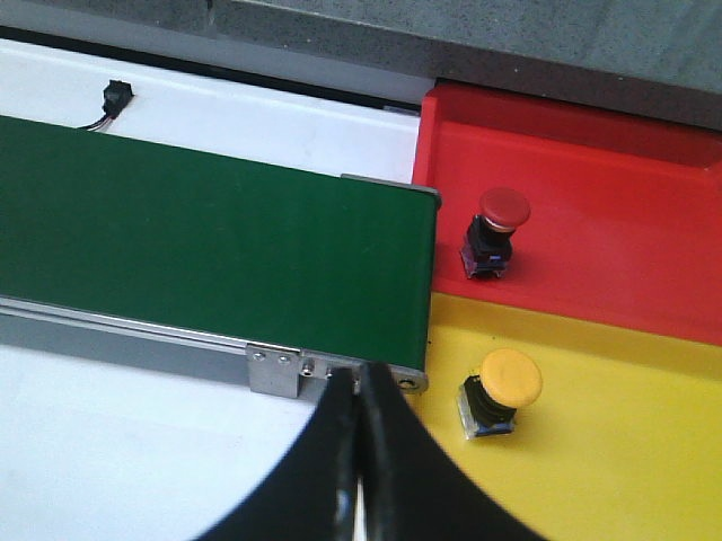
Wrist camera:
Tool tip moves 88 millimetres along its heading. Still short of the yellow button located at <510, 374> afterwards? Yes.
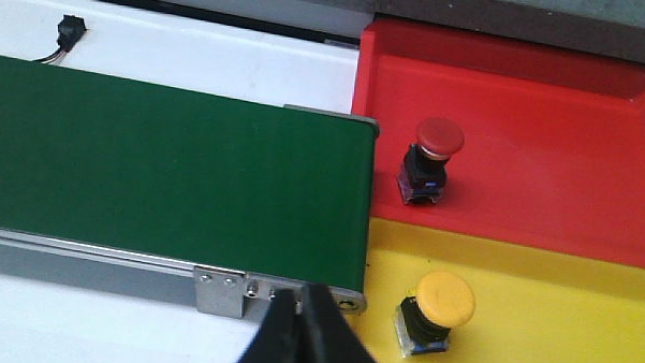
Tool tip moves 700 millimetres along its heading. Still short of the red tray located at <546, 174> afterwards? No.
